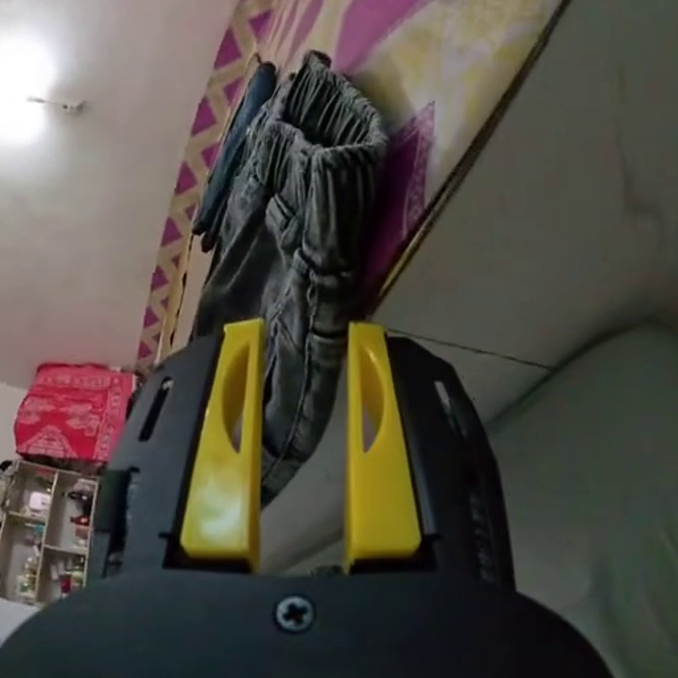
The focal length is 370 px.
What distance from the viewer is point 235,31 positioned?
64.40 inches

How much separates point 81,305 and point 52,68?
195.5 centimetres

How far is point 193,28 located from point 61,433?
334.5cm

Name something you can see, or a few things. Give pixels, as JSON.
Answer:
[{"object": "jeans", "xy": [305, 209]}, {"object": "dark folded garment", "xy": [236, 130]}, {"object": "white cushion", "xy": [621, 502]}]

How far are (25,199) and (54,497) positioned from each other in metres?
2.609

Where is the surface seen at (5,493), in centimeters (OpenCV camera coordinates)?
(-289.2, 140.7, 231.4)

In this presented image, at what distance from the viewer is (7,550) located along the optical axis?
2128 mm

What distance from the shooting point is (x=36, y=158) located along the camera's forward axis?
1.807 meters

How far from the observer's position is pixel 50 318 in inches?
108.58

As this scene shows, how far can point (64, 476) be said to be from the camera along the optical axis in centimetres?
280.7

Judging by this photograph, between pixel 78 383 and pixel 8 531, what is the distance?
5.202 ft

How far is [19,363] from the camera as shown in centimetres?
297.6

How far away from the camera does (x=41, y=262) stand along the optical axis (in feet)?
7.764

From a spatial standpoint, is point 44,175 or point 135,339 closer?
point 44,175

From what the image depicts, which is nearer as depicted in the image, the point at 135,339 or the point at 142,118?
the point at 142,118

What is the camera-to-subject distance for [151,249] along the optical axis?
8.450 ft

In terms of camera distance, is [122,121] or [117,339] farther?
[117,339]

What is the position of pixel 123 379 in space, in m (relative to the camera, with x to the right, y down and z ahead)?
(-2.116, 0.415, 3.305)
